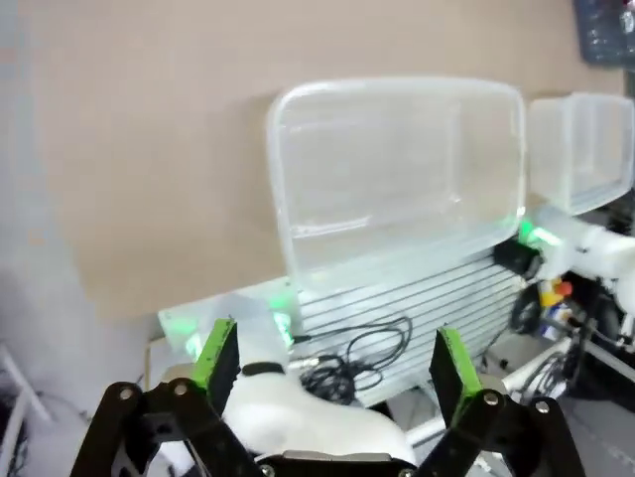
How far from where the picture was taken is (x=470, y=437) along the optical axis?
0.077 m

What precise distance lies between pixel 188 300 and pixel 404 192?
1.042 feet

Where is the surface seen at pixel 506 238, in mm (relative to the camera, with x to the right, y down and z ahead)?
(259, -8, 447)

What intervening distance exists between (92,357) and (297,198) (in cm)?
122.6

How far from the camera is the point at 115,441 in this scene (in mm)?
71

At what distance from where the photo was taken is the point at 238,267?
16.98 inches

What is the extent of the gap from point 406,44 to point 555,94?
0.359m

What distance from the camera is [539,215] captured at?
80.2 centimetres

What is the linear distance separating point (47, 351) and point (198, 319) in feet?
3.469

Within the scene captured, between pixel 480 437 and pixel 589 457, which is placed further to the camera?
pixel 589 457

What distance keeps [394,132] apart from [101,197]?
0.364 metres

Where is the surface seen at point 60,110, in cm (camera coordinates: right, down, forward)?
(-27.5, -14.2, 29.6)

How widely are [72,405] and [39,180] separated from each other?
0.967 m

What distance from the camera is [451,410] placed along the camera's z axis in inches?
4.11

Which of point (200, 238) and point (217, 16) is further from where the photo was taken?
point (200, 238)

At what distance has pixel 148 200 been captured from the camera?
367 mm

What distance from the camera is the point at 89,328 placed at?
112.2 centimetres

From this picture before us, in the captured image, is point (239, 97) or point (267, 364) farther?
point (267, 364)

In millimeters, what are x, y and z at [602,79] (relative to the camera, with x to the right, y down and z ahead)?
(669, -383, 586)

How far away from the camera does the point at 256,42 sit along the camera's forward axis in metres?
0.350

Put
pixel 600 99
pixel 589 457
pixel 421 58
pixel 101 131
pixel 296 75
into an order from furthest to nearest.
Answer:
1. pixel 589 457
2. pixel 600 99
3. pixel 421 58
4. pixel 296 75
5. pixel 101 131

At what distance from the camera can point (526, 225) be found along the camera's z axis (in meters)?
0.809

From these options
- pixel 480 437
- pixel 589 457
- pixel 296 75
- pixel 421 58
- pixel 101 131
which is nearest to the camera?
pixel 480 437
